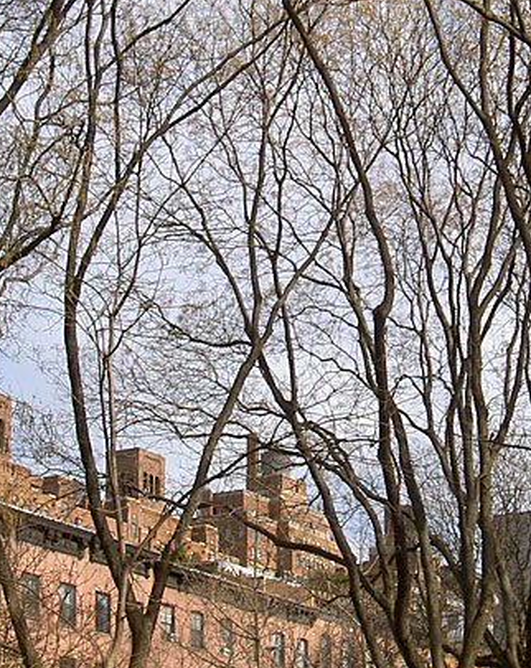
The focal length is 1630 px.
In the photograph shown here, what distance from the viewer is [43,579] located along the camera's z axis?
4366cm

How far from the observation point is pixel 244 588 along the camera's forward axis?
4113 cm

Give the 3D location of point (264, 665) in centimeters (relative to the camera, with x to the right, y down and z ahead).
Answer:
(-5, 1016, 4945)

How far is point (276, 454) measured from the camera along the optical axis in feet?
79.2

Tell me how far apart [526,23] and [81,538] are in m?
46.3

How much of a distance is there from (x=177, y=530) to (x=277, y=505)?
8.01m

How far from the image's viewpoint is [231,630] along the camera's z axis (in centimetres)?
4129

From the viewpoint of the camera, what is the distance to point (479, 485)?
1981 cm

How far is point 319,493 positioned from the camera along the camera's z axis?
21.8m

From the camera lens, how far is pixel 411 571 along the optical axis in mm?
22139

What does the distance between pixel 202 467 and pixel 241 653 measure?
26.5 m

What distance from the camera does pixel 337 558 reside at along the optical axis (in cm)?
2060

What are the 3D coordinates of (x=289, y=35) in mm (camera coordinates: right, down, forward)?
(331, -3890, 21914)

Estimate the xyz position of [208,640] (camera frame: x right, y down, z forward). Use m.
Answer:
(-2.10, 11.20, 59.08)

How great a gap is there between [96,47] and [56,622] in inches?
855

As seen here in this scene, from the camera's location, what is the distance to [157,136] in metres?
22.0

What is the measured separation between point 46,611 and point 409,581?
68.3ft
